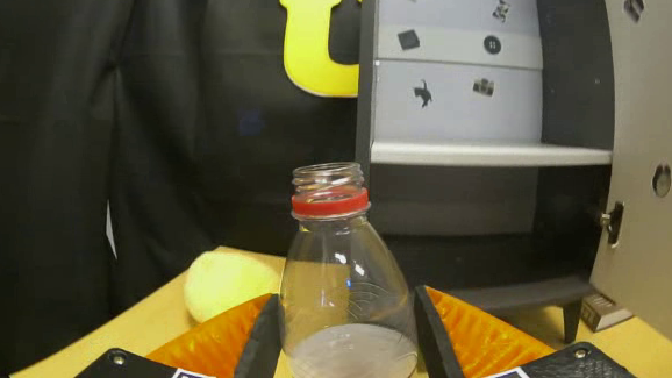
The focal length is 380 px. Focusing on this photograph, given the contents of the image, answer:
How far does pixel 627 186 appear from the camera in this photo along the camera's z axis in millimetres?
355

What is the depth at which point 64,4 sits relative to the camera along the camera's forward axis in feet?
2.277

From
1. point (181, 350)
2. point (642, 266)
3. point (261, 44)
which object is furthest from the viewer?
point (261, 44)

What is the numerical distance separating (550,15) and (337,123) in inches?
21.60

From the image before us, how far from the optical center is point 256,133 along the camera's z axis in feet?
2.951

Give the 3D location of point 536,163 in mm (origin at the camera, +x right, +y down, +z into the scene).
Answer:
(238, -25, 396)

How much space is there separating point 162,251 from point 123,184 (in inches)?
10.32

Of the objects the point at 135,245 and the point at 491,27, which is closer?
the point at 491,27

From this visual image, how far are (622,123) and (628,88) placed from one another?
5.2 cm

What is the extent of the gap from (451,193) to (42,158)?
39.79 inches

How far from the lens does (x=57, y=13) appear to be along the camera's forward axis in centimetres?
68.6

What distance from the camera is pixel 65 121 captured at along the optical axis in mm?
812

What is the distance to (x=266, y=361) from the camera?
12.3 centimetres

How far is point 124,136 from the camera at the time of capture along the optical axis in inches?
38.89

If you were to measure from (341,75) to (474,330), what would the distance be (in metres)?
0.800

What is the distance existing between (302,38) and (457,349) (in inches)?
34.36

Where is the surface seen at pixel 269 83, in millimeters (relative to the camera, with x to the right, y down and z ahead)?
(-168, -292, 871)

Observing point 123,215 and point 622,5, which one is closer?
point 622,5

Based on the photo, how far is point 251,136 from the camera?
0.903 metres

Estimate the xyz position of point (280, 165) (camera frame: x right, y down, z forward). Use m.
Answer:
(-0.137, -0.063, 0.909)

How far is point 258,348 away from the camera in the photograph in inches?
4.64

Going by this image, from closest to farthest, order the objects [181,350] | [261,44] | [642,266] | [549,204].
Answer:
[181,350] < [642,266] < [549,204] < [261,44]
